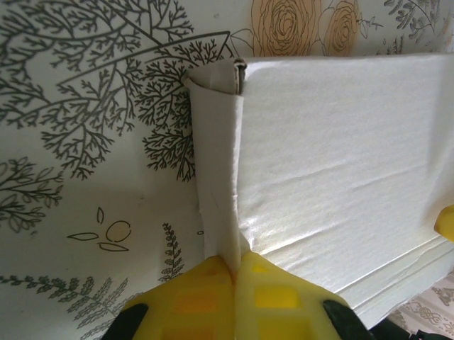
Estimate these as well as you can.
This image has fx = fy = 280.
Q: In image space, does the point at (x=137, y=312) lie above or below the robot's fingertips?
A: The point at (x=137, y=312) appears below the robot's fingertips in the image.
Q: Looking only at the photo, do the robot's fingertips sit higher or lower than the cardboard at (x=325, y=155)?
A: The robot's fingertips are lower in the photo.
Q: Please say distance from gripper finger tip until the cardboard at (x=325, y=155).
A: Something like 5.2 cm.
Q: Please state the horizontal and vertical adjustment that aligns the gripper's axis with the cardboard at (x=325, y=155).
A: It's 3.2 cm right and 3.3 cm up in the gripper's frame.
